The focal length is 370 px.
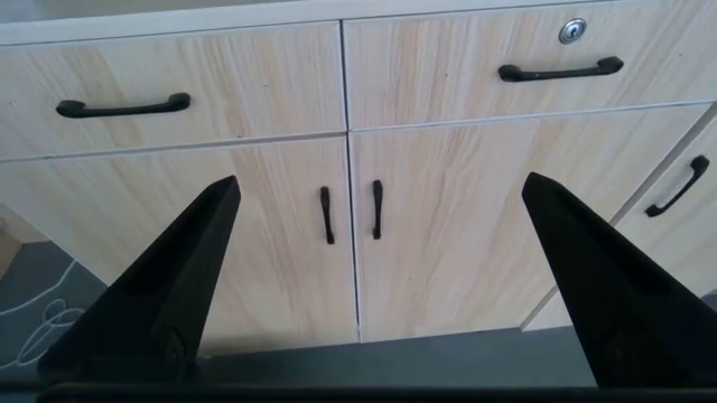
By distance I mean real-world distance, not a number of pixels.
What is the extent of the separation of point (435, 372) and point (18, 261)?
147.5 cm

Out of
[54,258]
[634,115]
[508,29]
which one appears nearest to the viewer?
[508,29]

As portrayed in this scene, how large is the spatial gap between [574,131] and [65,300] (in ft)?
4.965

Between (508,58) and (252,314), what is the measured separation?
0.676m

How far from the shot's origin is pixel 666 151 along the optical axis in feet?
1.586

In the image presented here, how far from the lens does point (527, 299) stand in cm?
86.7

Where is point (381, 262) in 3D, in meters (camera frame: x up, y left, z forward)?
(-0.101, -0.041, 0.621)

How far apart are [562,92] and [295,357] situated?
0.926 m

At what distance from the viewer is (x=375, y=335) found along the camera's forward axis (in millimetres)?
955

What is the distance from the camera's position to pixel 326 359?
1017 millimetres

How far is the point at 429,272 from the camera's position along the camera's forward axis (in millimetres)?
677

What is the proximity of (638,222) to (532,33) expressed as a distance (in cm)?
47.3

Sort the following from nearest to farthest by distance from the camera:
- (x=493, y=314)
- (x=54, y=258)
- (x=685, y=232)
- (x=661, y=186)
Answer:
(x=661, y=186), (x=685, y=232), (x=493, y=314), (x=54, y=258)

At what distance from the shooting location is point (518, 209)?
54.5 centimetres

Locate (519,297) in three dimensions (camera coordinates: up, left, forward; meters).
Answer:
(-0.219, -0.375, 0.846)

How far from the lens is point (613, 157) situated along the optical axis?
0.479 meters

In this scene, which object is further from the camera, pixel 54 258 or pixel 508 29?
pixel 54 258

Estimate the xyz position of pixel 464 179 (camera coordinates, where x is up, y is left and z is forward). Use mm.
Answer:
(29, -137, 468)

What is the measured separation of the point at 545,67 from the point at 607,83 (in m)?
0.078

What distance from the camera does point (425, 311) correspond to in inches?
33.25

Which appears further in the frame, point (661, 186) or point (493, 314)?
point (493, 314)

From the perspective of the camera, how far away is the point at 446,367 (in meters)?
0.997
